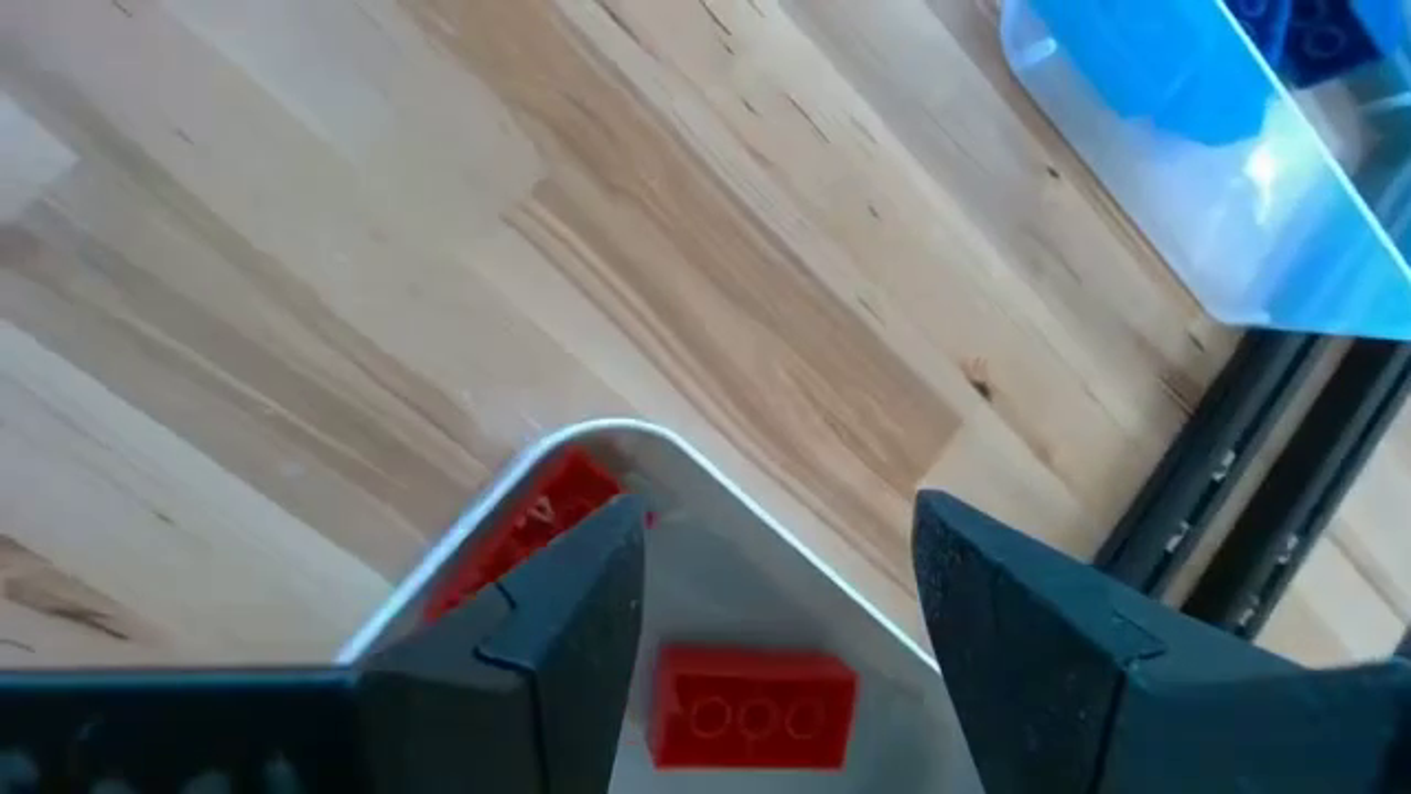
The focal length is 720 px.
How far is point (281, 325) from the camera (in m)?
0.20
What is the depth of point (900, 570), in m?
0.27
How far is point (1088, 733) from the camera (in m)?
0.07
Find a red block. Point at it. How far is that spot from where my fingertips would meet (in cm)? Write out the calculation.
Where the fingertips would meet: at (788, 522), depth ≈ 10.9 cm
Red block: at (752, 706), depth ≈ 23.5 cm
Ahead = object depth - fingertip depth = 23.5 - 10.9 = 12.6 cm
Right of the fingertips ≈ 0.1 cm
Down from the fingertips ≈ 8.2 cm
Total distance = √(ahead² + right² + down²) = √(12.6² + 0.1² + 8.2²) = 15.0 cm
